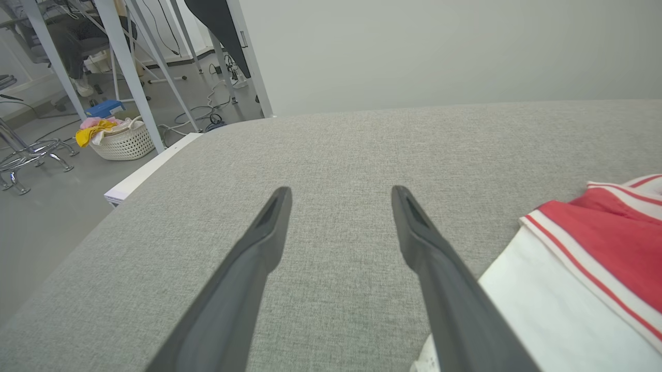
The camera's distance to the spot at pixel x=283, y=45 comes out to 57.6 cm.
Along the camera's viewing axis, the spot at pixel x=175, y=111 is 160.5 cm out.
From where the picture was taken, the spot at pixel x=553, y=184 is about 20.0 cm away.
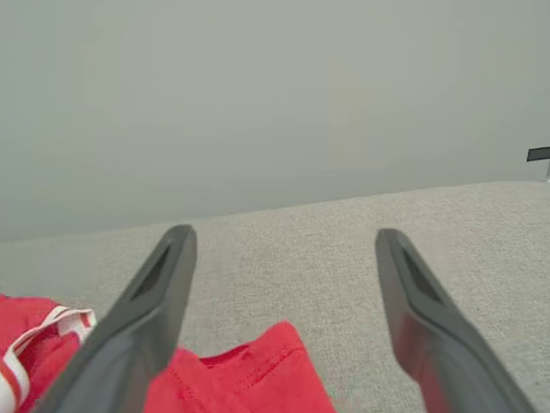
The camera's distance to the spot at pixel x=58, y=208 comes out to 68.4 cm.
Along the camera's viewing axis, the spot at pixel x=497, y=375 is 7.0 cm out.
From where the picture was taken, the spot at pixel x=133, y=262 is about 38.1 cm away.
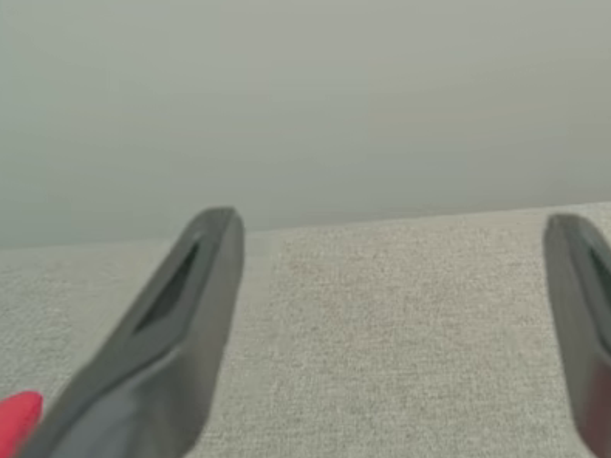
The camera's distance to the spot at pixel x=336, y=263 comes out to 42.1 cm.
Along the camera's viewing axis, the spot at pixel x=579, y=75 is 61.6 cm out.
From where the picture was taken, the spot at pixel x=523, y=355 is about 32.5 cm away.
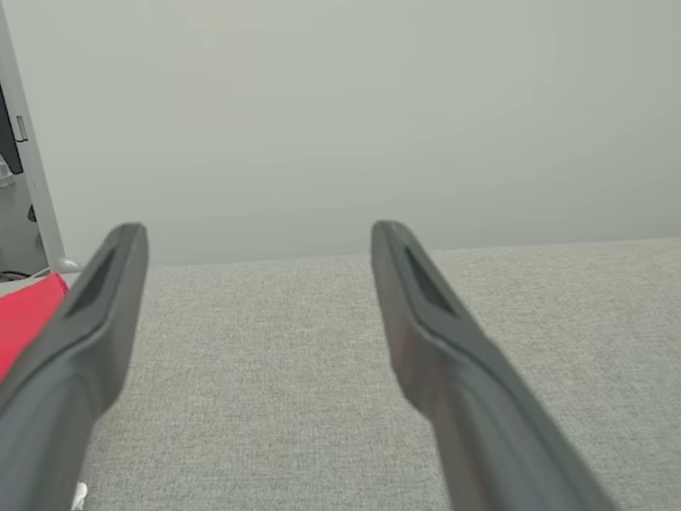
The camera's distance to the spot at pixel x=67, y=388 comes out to 6.9 cm.
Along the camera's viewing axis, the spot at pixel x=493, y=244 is 77.9 cm out.
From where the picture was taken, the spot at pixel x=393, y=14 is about 62.8 cm away.
